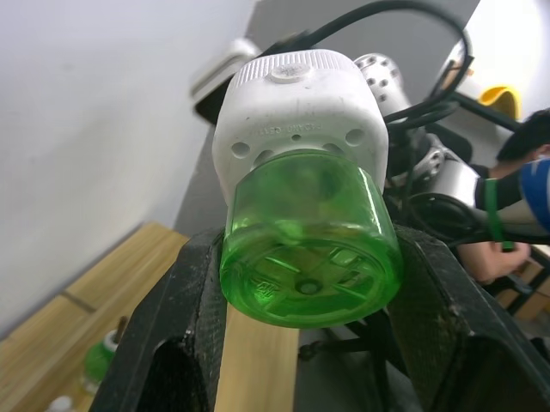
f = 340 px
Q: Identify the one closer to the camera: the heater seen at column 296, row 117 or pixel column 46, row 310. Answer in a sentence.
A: Weighing the heater seen at column 296, row 117 against pixel column 46, row 310 for camera distance, the nearer is the heater seen at column 296, row 117.
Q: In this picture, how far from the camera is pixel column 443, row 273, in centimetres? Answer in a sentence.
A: The camera sees pixel column 443, row 273 at a depth of 6.8 cm.
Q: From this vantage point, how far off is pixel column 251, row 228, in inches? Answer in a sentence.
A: Pixel column 251, row 228 appears at a camera distance of 3.0 in.
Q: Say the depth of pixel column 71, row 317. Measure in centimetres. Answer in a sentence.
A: The depth of pixel column 71, row 317 is 35.8 cm.
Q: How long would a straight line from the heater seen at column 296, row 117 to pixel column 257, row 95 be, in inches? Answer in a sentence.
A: The distance from the heater seen at column 296, row 117 to pixel column 257, row 95 is 0.6 in.
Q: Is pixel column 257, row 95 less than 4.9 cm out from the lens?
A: no
